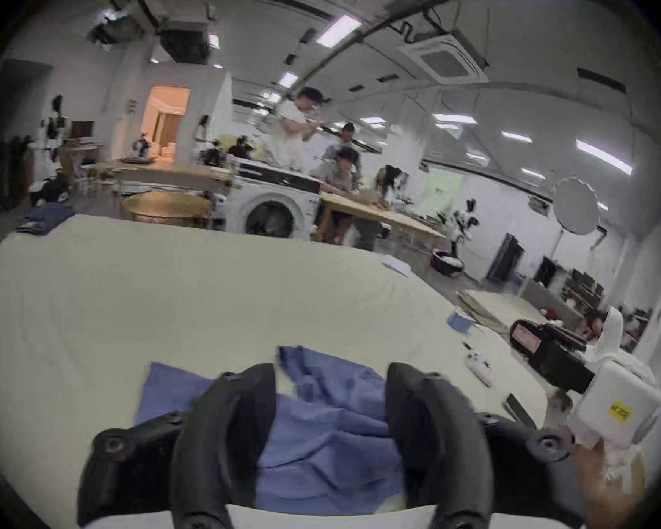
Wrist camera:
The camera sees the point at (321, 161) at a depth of 2.11 m.
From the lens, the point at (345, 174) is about 2.26 m away.
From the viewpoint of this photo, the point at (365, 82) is 6.40 m away.
